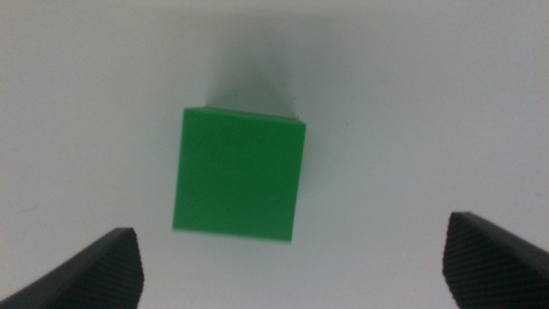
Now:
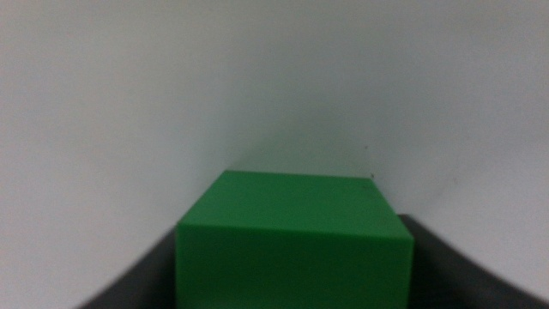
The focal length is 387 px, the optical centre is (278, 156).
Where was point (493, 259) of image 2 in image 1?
[370, 186]
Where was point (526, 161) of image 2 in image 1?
[391, 121]
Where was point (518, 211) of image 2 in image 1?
[386, 154]
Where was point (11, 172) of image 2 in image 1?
[35, 106]
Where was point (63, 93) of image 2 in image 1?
[81, 52]
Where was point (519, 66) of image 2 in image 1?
[389, 59]
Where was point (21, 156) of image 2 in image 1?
[44, 95]
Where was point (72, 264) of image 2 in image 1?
[75, 178]
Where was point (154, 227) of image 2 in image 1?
[140, 153]
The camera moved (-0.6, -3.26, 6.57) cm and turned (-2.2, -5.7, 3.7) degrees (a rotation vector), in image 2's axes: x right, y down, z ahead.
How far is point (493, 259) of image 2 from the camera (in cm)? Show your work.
In image 1: (370, 186)
Lens distortion: small
Without the rotation = (370, 186) rotated by (2.2, 5.7, -3.7) degrees = (413, 164)
Disparity in y = 164 − 259 = -95 px
Pixels from centre = 164 − 156 = 8 px
Depth = (focal length × move down − pixels from centre × move ahead) ÷ disparity = (387 × (-3.26) − 8 × 6.57) ÷ (-95) = (-1261.62 − 52.56) ÷ (-95) = -1314.18 ÷ (-95) = 13.8 cm
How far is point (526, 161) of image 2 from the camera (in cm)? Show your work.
In image 1: (391, 121)
Lens distortion: small
Without the rotation = (391, 121) rotated by (2.2, 5.7, -3.7) degrees = (432, 96)
Disparity in x = 432 − 526 = -94 px
Pixels from centre = 432 − 278 = 154 px
Depth = (focal length × move right − pixels from centre × move ahead) ÷ disparity = (387 × (-0.6) − 154 × 6.57) ÷ (-94) = (-232.2 − 1011.78) ÷ (-94) = -1243.98 ÷ (-94) = 13.2 cm
